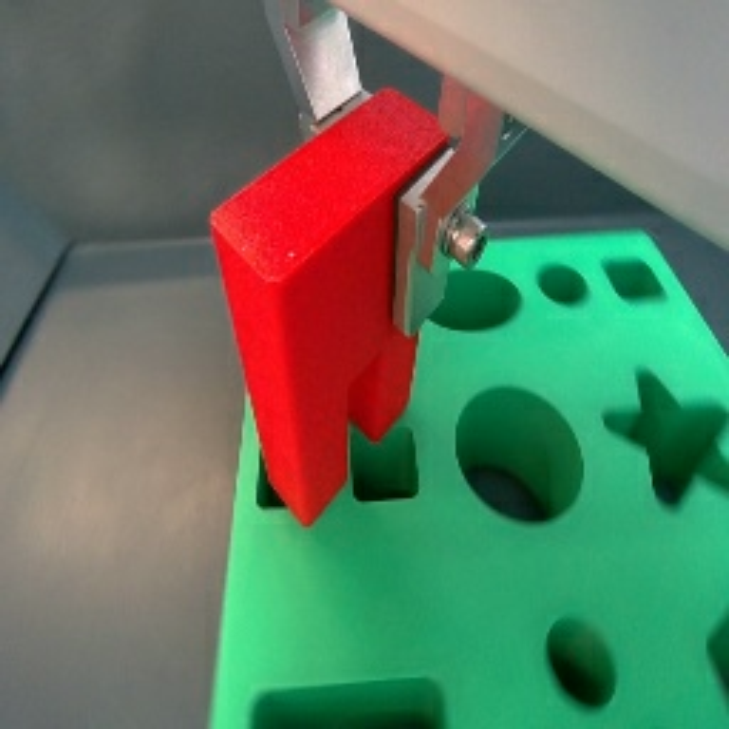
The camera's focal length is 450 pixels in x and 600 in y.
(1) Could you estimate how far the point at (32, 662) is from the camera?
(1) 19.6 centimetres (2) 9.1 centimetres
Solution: (1)
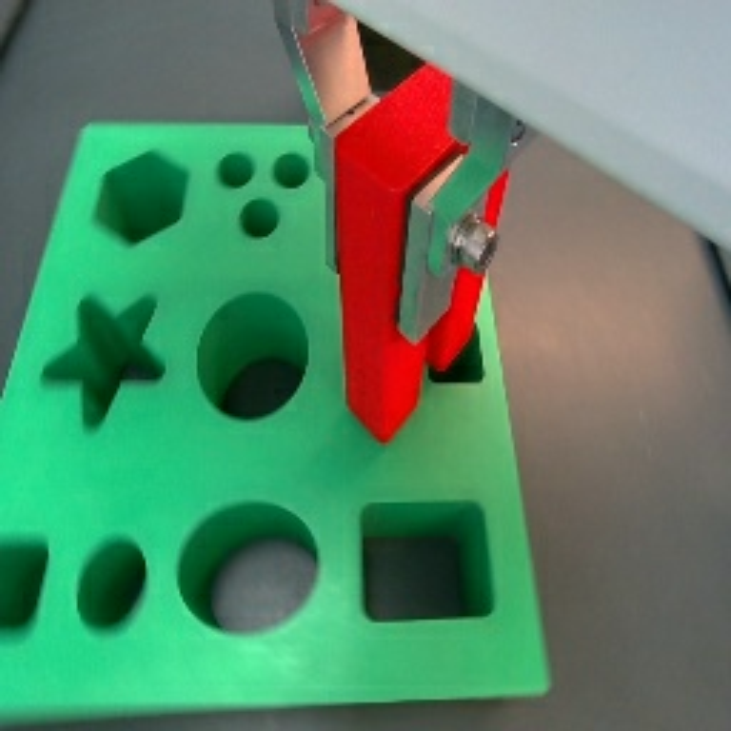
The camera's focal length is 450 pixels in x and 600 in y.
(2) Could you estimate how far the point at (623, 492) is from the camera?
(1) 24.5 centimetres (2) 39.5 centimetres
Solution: (1)
